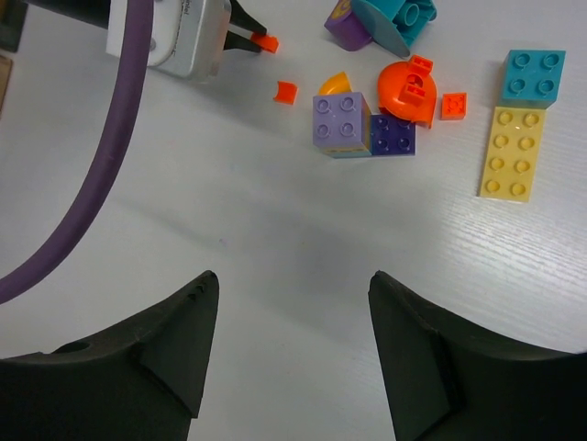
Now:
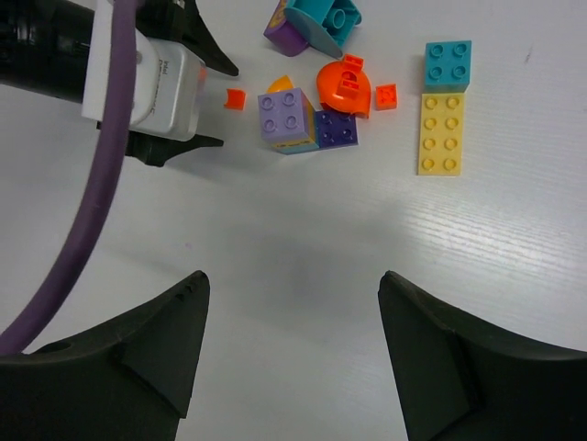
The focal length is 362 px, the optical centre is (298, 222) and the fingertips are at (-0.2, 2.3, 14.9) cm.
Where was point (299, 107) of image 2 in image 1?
[358, 114]
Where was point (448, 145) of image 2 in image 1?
[518, 168]
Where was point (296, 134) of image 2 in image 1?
[351, 142]
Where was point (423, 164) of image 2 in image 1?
[486, 186]
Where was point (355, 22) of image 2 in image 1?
[429, 18]
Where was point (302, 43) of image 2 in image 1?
[365, 37]
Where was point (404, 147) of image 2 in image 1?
[466, 163]
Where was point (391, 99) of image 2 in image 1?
[459, 109]
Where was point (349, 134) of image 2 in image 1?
[407, 144]
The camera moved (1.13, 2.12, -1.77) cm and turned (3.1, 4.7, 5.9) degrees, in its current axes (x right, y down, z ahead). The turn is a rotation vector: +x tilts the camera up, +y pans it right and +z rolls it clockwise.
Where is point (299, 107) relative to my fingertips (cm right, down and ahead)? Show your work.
Same point in image 1: (358, 114)
Lens distortion: small
With the camera's turn undone = (358, 114) rotated by (-3.1, -4.7, -5.9) degrees = (317, 132)
Shift in y = 132 - 107 = 25 px
Pixels from centre = 132 - 222 = -90 px
Depth = (focal length × move down - pixels from centre × move ahead) / shift = (362 × 2.12 - (-90) × (-1.77)) / 25 = (767.44 - 159.3) / 25 = 608.14 / 25 = 24.3 cm
Right of the camera = (x - centre x) × depth / focal length = (299 - 298) × 24.3 / 362 = 0.1 cm
Down from the camera = (y - centre y) × depth / focal length = (107 - 222) × 24.3 / 362 = -7.7 cm
From the fingertips = (right, down, depth) - fingertips = (0.1, -7.7, 24.3) - (-0.2, 2.3, 14.9) = (0.3, -10.0, 9.4) cm
If I closed now, would that point be between the fingertips? no
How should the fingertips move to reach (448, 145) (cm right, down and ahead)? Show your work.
Same point in image 1: (518, 168)
Lens distortion: small
With the camera's turn undone = (518, 168) rotated by (-3.1, -4.7, -5.9) degrees = (472, 170)
Shift in y = 170 - 145 = 25 px
Pixels from centre = 170 - 222 = -52 px
Depth = (focal length × move down - pixels from centre × move ahead) / shift = (362 × 2.12 - (-52) × (-1.77)) / 25 = (767.44 - 92.04) / 25 = 675.4 / 25 = 27.0 cm
Right of the camera = (x - centre x) × depth / focal length = (448 - 298) × 27.0 / 362 = 11.2 cm
Down from the camera = (y - centre y) × depth / focal length = (145 - 222) × 27.0 / 362 = -5.7 cm
From the fingertips = (right, down, depth) - fingertips = (11.2, -5.7, 27.0) - (-0.2, 2.3, 14.9) = (11.4, -8.0, 12.1) cm
If I closed now, would that point be between the fingertips? no
